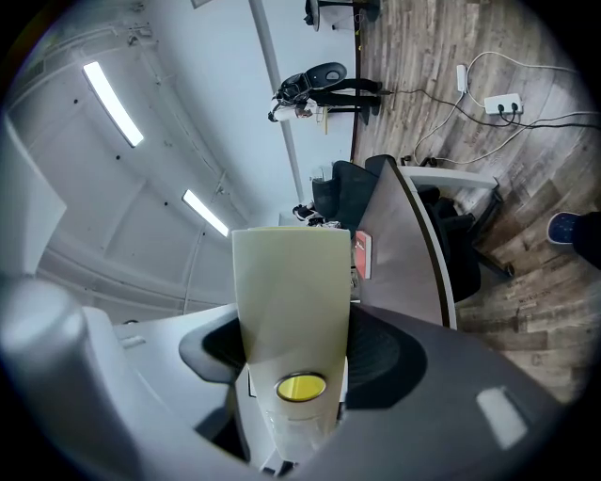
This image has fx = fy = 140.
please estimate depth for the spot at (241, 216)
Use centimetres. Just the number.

395

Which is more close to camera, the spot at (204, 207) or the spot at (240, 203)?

spot at (204, 207)

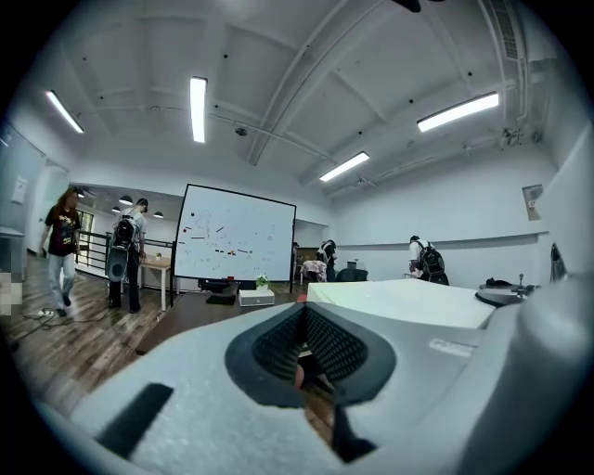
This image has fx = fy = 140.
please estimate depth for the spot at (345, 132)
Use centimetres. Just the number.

234

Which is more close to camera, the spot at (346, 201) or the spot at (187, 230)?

spot at (187, 230)

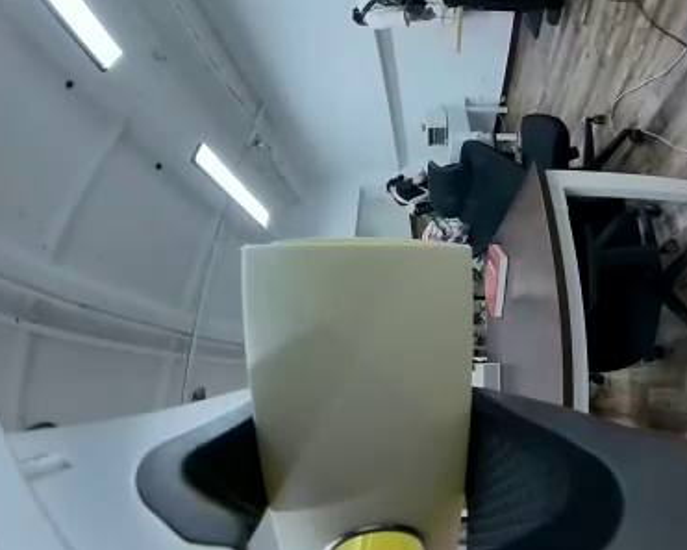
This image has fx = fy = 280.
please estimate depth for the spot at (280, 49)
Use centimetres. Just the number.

251

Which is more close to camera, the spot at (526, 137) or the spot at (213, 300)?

spot at (526, 137)

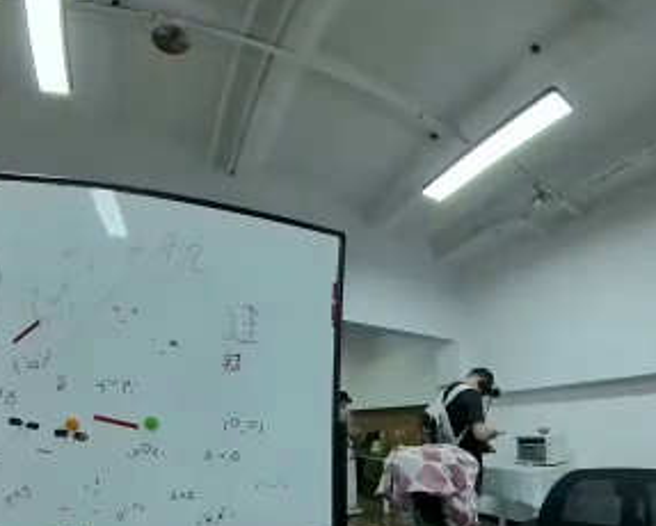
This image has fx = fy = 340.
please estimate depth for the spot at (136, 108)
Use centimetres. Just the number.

299

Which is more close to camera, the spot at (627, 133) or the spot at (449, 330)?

spot at (627, 133)

